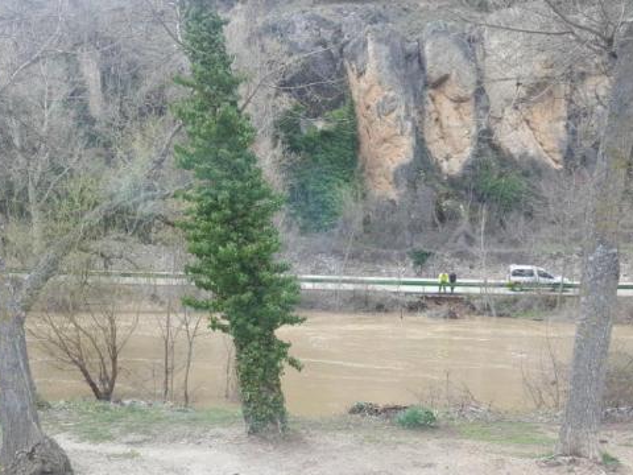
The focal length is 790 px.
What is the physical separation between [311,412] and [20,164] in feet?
29.5

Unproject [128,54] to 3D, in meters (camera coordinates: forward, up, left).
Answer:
(18.52, 4.30, 4.43)

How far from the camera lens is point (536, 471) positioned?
23.8 feet

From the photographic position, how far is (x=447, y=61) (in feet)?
136

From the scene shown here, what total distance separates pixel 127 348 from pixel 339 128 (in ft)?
85.3

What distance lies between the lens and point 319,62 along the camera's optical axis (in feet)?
137

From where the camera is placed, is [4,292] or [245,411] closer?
[4,292]

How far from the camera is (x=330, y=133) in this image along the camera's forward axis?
43.2 m

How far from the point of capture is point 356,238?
4080 centimetres

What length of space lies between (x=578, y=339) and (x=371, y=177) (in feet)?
118

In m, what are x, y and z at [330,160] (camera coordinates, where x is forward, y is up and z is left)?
(42.80, 4.18, -0.75)

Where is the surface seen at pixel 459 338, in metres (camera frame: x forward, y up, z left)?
(26.90, -3.42, -4.85)

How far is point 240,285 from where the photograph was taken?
823 cm

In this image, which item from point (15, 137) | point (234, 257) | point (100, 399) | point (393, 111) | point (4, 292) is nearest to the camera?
point (4, 292)

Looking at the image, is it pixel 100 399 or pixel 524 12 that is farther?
pixel 100 399

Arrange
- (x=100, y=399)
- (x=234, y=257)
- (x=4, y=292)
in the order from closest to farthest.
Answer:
(x=4, y=292) < (x=234, y=257) < (x=100, y=399)

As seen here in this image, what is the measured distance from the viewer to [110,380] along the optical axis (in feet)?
47.9

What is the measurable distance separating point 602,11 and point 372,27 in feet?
113

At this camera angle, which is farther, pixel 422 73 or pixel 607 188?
pixel 422 73

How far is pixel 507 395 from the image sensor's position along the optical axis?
17.0 m

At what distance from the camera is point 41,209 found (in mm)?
15410

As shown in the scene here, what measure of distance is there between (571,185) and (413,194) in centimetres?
815

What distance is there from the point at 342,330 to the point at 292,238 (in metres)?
7.39
